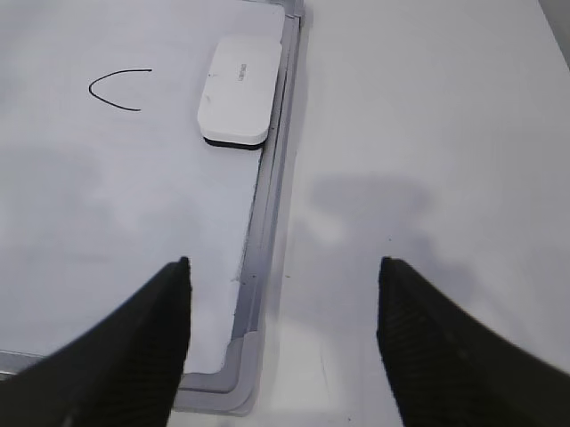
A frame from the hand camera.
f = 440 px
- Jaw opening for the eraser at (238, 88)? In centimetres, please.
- 6.1 centimetres.
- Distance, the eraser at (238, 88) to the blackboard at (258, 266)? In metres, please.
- 0.158 metres.
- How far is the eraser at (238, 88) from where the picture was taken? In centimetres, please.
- 38.0 centimetres.
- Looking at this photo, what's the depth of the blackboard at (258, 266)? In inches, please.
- 12.7 inches.
